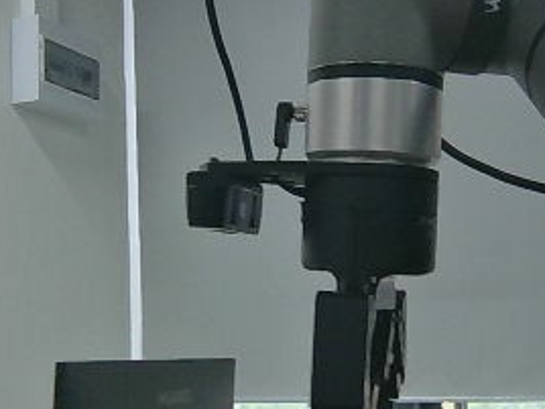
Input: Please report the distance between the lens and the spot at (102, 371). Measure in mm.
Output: 1038
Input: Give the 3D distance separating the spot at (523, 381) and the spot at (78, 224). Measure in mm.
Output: 1339
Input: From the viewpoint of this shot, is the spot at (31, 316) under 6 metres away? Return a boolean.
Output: True
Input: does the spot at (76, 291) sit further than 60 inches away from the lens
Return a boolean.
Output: True
